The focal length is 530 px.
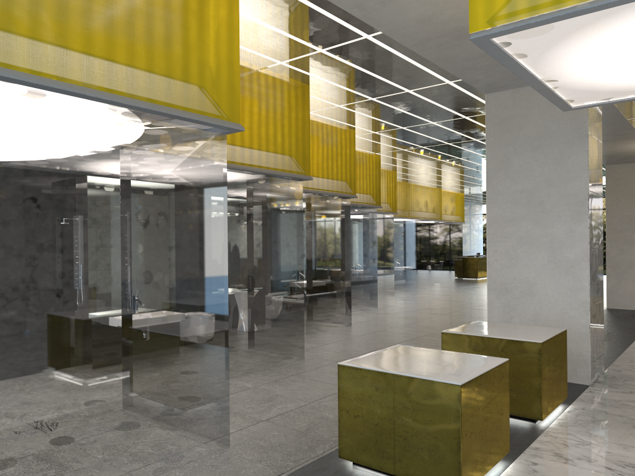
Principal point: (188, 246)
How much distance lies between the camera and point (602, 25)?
4.09 m

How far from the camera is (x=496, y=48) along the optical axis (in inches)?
178

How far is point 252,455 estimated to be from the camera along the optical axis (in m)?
6.20

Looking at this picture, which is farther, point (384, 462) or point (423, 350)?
point (423, 350)

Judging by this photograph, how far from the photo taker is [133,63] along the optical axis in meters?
5.31

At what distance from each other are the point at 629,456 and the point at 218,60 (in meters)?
6.58

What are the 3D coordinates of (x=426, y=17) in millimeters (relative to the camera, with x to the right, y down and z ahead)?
(3041, -2925, 6755)

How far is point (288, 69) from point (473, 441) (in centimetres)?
750

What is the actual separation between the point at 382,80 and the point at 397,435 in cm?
811

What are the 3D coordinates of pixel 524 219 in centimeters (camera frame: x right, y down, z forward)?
(623, -50, 982)

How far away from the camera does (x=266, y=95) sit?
33.9 ft

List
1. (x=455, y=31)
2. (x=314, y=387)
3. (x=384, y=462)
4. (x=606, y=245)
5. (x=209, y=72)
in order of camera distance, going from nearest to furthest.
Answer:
1. (x=384, y=462)
2. (x=209, y=72)
3. (x=455, y=31)
4. (x=314, y=387)
5. (x=606, y=245)

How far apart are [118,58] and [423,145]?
1603cm

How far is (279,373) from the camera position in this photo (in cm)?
1013

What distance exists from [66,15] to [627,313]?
21747 mm

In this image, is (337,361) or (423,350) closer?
(423,350)

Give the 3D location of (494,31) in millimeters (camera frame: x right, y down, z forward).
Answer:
(2419, -1696, 4178)

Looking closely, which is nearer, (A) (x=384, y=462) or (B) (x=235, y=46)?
(A) (x=384, y=462)

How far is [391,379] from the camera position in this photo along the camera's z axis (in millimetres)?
5421

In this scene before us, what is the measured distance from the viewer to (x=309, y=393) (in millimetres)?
8766

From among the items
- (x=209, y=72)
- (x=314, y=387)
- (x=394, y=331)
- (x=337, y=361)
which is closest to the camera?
(x=209, y=72)

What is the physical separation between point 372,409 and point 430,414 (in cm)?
61

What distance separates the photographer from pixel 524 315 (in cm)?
984
